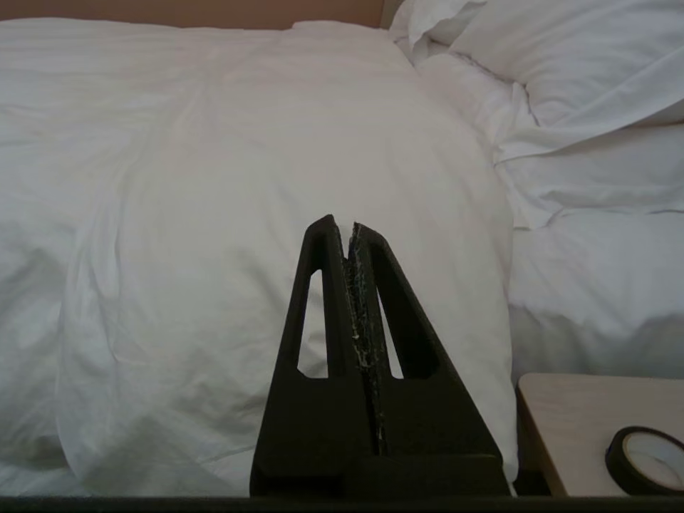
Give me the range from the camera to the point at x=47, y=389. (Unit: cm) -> about 38.7 centimetres
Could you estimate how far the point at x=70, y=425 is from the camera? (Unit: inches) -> about 14.7 inches
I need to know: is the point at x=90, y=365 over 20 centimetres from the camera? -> yes
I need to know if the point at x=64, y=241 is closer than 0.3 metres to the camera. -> no
